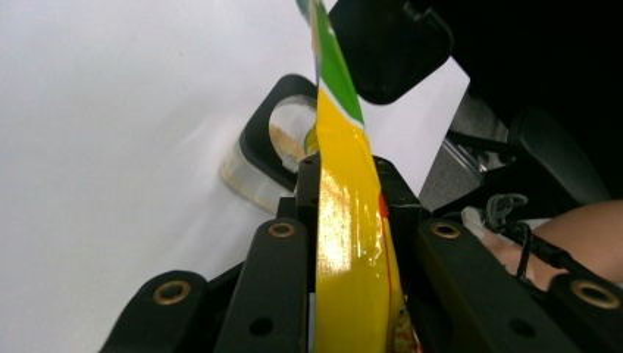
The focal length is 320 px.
(1) Say how far the point at (476, 91) is from the bag seen at (353, 221). Give it in m. Roughly is fine. Answer in a sentence.
Solution: My estimate is 1.64 m.
(2) Say the depth of the bag seen at (353, 221). Give it in m. Roughly is fine. Tell me briefly.
Solution: Roughly 0.08 m.
(3) Between the point at (131, 31) and the point at (357, 174), what's the distance? Give it in m. Roughly is fine. Answer in a sentence.
Solution: They're about 0.26 m apart.
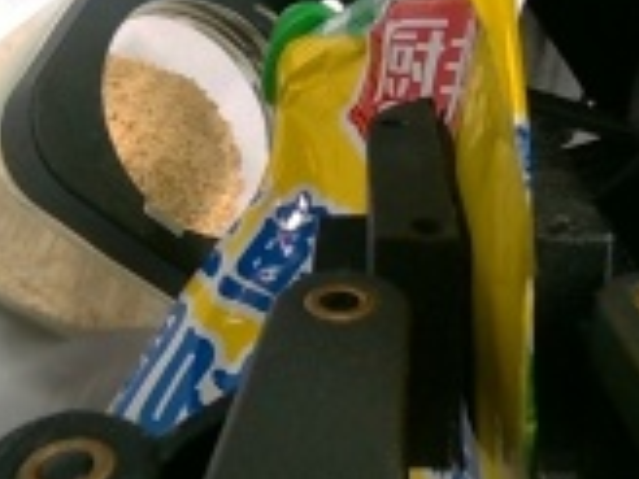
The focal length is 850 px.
(4) Say how far the point at (5, 387) is from the point at (52, 157). Give it in m. Roughly is fine. Answer in a sentence.
Solution: My estimate is 0.09 m.
(5) Say the depth of the point at (391, 430). Give it in m. Roughly is fine. Tell me briefly.
Solution: Roughly 0.06 m.
(6) Between the point at (9, 270) and the point at (391, 430), what's the distance? Give it in m. Roughly is fine. Answer in a sentence.
Solution: They're about 0.18 m apart.
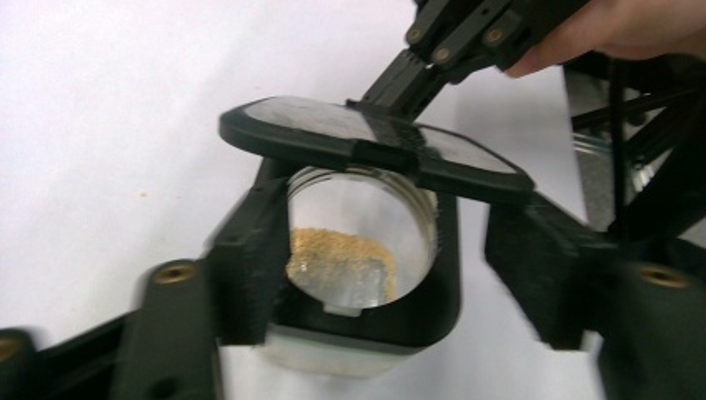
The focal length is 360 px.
(7) Say how far the point at (122, 244) is from the point at (505, 294). Give it in m. Roughly is fine. Answer in a sentence.
Solution: My estimate is 0.21 m.
(8) Say the depth of the point at (505, 294). Give it in m. Roughly is fine. Tell me briefly.
Solution: Roughly 0.20 m.
(9) Between the point at (195, 245) and the point at (162, 94), what's the distance? Give it in m. Roughly is fine. Answer in a sentence.
Solution: They're about 0.12 m apart.
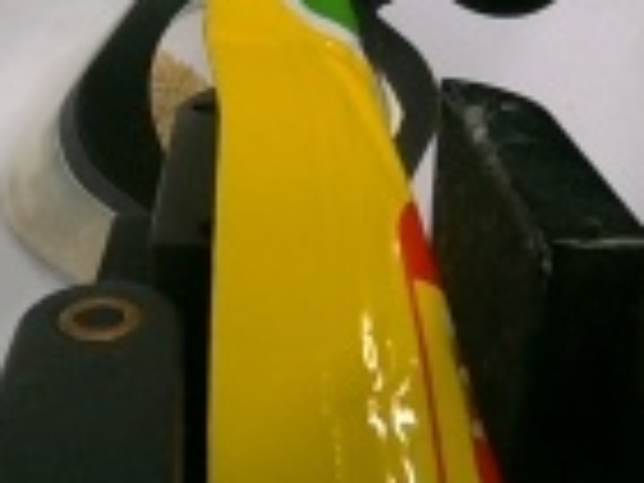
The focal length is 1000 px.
(10) Say how far the bag seen at (305, 292) is from the point at (572, 310). Give it in m. Roughly is fine. Answer in a sentence.
Solution: My estimate is 0.02 m.
(11) Say the depth of the bag seen at (305, 292). Give it in m. Roughly is fine. Tell me briefly.
Solution: Roughly 0.09 m.
(12) Between the point at (112, 117) and the point at (577, 85), what's the distance? Give it in m. Roughly is fine. Answer in a sentence.
Solution: They're about 0.22 m apart.
